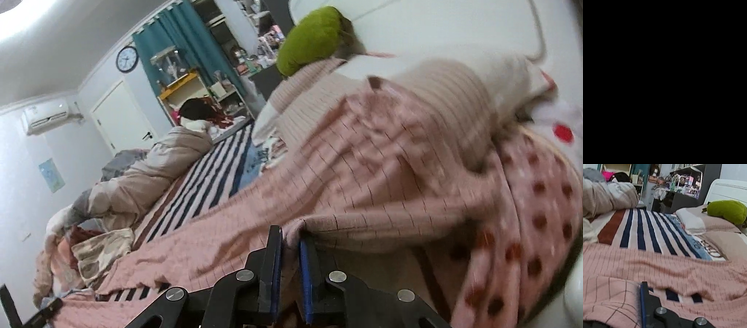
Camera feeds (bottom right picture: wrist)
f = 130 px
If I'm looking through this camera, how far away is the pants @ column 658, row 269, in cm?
Approximately 37.9 cm.
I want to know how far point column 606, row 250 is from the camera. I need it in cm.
Approximately 39.2 cm.
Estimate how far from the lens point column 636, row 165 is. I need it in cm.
Approximately 243.4 cm.
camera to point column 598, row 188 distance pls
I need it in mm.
Approximately 673 mm.
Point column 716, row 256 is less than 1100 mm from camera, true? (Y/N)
Y.
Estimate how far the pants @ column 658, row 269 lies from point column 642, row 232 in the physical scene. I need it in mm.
Approximately 350 mm.
